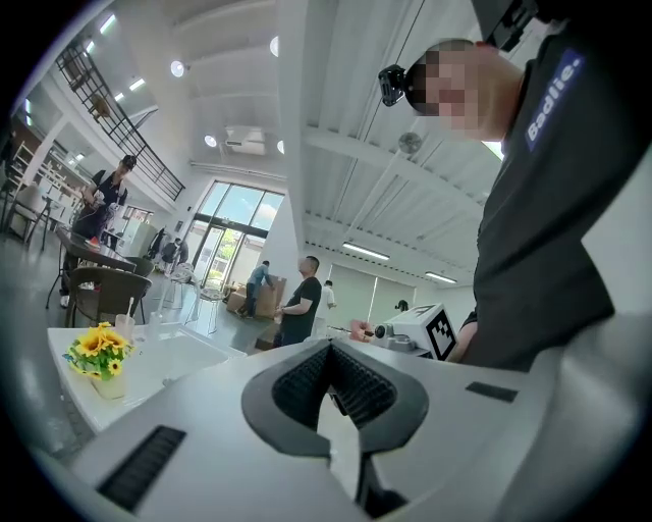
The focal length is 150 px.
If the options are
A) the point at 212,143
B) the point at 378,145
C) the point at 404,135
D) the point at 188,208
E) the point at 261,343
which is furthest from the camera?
the point at 188,208

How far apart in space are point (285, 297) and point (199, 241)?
383.0cm

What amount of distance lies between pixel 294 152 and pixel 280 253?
11.734 ft

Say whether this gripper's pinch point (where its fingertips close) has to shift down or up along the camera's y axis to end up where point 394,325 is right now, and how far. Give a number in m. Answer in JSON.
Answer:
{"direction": "down", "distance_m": 0.029}

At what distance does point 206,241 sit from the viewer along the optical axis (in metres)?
4.682

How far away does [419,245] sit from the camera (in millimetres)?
3274

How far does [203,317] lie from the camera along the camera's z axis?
7.722 feet

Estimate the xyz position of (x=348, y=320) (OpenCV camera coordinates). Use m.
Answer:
(0.712, 1.938, 4.826)

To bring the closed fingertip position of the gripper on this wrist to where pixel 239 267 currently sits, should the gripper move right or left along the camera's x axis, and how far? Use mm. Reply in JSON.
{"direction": "left", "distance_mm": 2978}

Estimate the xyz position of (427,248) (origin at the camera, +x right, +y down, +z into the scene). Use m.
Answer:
(2.394, -0.321, 3.292)

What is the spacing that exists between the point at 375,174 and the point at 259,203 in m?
4.691

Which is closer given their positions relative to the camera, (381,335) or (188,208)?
(381,335)

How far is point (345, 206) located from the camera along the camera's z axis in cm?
275.1

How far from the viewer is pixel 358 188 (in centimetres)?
221.2

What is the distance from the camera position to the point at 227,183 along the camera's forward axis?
16.821ft

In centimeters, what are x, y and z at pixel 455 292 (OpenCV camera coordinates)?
(464.8, 110.2, 455.2)

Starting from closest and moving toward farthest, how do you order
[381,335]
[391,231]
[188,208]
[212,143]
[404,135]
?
[381,335], [404,135], [391,231], [212,143], [188,208]

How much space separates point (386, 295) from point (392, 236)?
105.62 inches

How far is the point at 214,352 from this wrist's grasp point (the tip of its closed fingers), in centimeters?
84.0

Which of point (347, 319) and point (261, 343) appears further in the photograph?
point (347, 319)

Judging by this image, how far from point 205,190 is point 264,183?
2.437 meters

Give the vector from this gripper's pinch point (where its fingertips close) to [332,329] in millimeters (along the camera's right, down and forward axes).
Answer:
(161, 2082, 4459)

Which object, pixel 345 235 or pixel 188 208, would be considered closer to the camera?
pixel 345 235

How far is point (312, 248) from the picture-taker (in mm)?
5077

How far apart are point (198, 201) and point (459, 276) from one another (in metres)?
9.418

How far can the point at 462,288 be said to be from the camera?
436.4 centimetres

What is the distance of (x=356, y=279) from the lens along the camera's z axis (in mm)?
5128
